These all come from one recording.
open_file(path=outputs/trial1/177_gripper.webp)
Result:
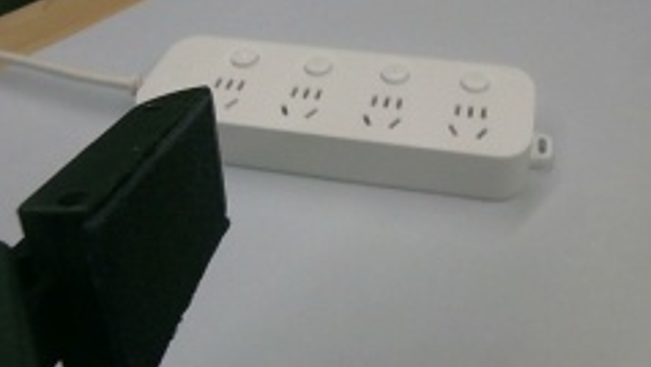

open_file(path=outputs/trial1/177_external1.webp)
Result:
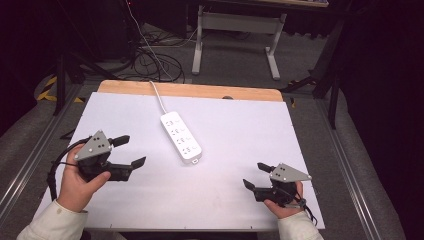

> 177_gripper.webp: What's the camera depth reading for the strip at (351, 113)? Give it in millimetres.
297 mm
